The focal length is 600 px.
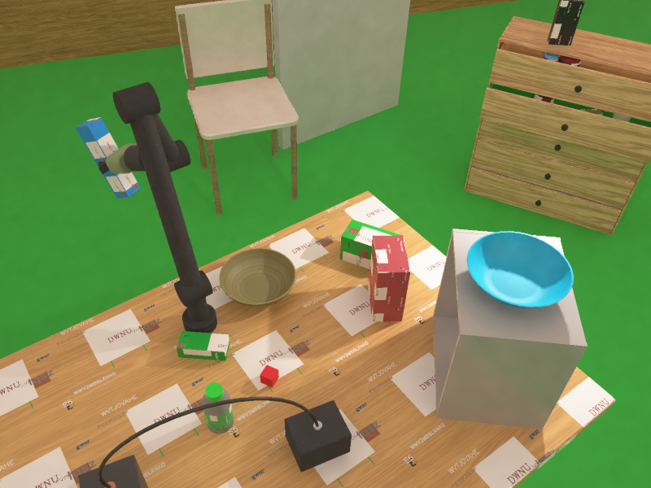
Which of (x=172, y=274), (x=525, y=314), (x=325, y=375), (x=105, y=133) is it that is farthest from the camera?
(x=172, y=274)

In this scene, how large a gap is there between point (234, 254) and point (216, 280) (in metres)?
0.071

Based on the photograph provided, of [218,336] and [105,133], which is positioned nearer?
[218,336]

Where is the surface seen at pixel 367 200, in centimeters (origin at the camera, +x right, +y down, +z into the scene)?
(10.9, -11.3, 155.9)

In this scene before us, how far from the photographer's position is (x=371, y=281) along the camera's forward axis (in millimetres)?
1278

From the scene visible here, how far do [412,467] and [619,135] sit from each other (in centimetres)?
189.6

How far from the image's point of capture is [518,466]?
1052 mm

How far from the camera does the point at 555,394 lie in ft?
3.362

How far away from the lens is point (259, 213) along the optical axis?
290.0cm

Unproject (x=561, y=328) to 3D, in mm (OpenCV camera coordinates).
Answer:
(373, 134, 950)

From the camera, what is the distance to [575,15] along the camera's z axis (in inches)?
93.58

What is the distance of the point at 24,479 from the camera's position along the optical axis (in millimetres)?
1018

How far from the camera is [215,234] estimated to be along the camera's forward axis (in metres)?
2.788

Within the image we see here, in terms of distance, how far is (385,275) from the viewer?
1.173 m

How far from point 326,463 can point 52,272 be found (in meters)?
1.965

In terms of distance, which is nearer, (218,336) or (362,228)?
(218,336)

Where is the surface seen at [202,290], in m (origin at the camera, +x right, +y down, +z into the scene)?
(-0.238, 0.090, 1.161)

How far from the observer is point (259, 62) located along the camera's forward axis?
112.04 inches

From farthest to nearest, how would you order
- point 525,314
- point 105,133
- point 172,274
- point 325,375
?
point 172,274
point 105,133
point 325,375
point 525,314

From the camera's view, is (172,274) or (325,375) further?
(172,274)

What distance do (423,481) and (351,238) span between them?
536 mm

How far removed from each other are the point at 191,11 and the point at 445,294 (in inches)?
75.99

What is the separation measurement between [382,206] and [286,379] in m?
0.565
